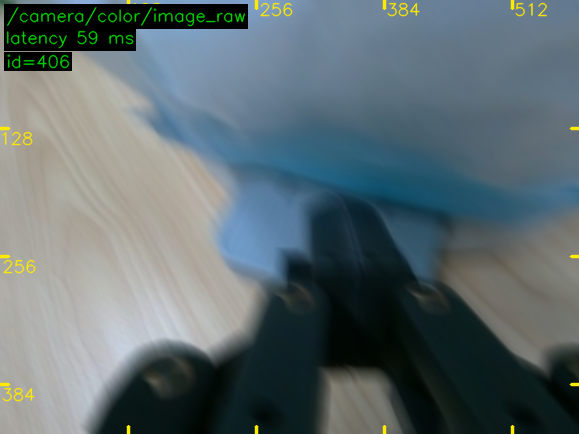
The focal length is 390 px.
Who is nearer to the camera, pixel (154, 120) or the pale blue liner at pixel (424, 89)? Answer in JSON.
{"result": "pale blue liner at pixel (424, 89)"}
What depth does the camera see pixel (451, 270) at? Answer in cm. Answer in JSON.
{"result_cm": 13.8}
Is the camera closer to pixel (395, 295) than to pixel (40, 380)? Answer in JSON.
{"result": true}
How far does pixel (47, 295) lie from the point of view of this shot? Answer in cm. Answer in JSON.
{"result_cm": 15.5}
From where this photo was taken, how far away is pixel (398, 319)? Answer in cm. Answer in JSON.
{"result_cm": 7.1}
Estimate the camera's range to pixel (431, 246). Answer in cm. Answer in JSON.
{"result_cm": 9.5}
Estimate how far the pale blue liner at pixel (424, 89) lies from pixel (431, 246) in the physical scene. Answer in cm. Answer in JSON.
{"result_cm": 4.3}
